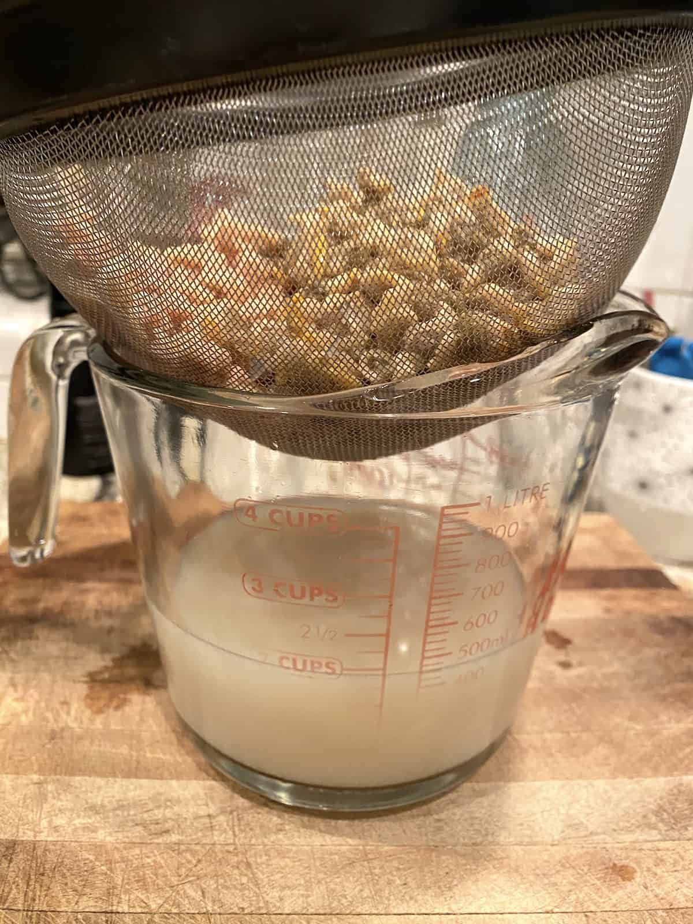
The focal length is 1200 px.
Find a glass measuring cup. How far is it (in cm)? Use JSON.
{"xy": [337, 554], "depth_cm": 34.4}
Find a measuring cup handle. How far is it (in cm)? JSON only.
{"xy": [39, 433], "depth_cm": 38.5}
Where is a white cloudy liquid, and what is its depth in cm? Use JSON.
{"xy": [340, 645], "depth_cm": 34.6}
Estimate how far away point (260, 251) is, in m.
0.308
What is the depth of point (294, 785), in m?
0.366
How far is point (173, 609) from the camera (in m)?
0.371
